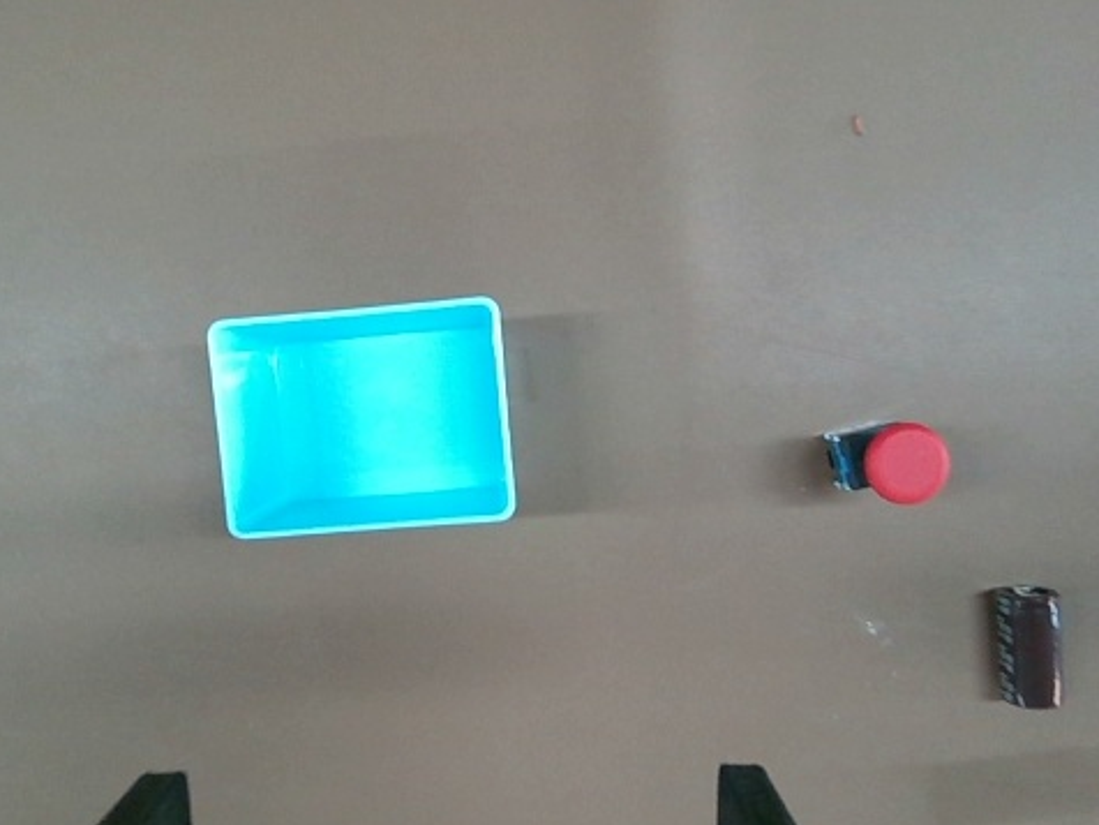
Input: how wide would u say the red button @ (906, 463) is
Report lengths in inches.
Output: It's about 1.5 inches across.
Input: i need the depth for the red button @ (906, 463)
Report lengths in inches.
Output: Roughly 16.2 inches.
